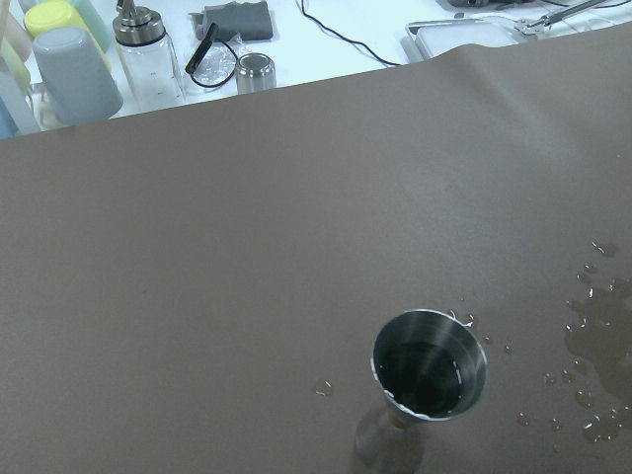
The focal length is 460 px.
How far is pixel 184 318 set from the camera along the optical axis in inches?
12.86

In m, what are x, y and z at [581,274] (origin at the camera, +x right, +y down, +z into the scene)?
(0.204, 0.026, 0.353)

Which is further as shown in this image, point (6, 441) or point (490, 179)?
point (490, 179)

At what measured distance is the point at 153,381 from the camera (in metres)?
0.297

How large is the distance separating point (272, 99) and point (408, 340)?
360 millimetres

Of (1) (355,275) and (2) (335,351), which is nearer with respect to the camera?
(2) (335,351)

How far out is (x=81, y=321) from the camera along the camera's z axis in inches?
12.77

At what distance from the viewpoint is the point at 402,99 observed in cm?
49.5

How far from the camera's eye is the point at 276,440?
10.82 inches

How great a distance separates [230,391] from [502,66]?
0.472m

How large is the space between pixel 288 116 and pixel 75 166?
210 millimetres

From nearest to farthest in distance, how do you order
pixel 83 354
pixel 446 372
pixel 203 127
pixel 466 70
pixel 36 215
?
pixel 446 372 → pixel 83 354 → pixel 36 215 → pixel 203 127 → pixel 466 70

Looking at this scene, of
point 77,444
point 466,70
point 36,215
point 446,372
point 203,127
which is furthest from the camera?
point 466,70

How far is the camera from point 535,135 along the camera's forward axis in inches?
18.01

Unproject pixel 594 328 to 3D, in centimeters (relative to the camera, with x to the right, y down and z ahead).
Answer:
(19.7, 6.3, 32.3)

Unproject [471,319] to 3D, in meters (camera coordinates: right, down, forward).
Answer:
(0.110, 0.057, 0.327)

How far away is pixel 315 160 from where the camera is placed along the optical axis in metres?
0.433

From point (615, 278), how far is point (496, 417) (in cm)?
15.7

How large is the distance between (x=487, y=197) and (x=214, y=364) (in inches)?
10.50

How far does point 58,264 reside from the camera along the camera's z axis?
356 mm

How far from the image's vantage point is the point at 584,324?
326 millimetres

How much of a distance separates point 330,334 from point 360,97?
0.285 m

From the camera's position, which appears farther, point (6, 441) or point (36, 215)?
point (36, 215)
